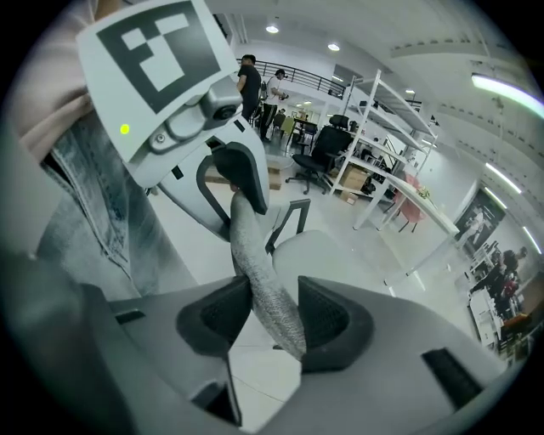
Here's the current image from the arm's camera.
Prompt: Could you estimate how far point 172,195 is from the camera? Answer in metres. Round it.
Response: 0.08

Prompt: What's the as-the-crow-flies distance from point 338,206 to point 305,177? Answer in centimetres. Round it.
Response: 70

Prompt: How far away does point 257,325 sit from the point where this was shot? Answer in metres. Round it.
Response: 0.64

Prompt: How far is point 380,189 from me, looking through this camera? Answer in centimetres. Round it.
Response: 110

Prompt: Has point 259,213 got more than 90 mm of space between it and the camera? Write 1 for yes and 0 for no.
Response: 1

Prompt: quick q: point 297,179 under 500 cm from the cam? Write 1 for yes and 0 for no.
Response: 1

